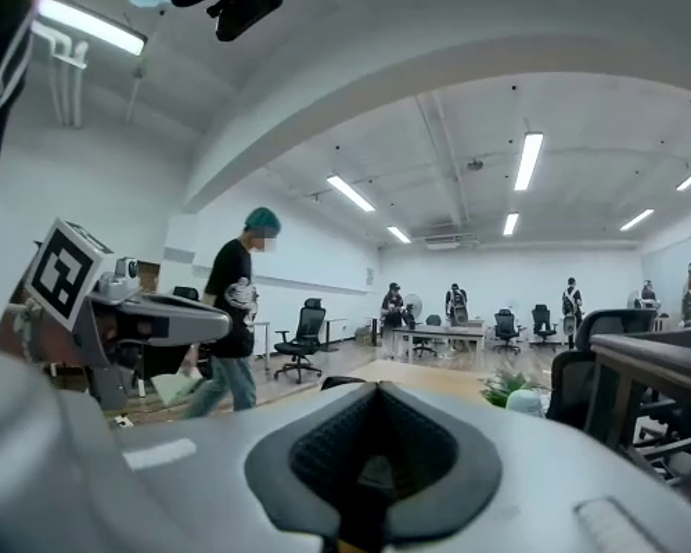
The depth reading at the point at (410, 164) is 10.9 ft.
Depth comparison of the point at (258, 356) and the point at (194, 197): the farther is the point at (258, 356).
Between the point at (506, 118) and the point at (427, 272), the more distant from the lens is the point at (427, 272).
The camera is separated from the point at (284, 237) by 13.6 ft.
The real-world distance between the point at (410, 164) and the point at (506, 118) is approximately 5.7 ft.
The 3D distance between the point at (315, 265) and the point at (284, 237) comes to 3.2 ft.
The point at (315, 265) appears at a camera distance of 15.7 ft.
